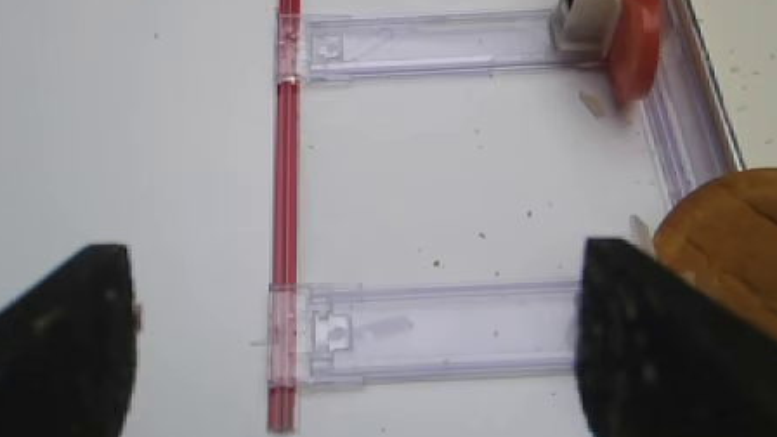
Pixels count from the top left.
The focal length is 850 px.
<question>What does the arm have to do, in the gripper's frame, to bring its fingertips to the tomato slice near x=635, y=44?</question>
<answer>Right 11.6 centimetres; down 3.3 centimetres; forward 22.6 centimetres</answer>
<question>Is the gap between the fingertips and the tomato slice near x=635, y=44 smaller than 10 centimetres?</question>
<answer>No</answer>
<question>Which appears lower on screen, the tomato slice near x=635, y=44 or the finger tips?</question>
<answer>The finger tips</answer>
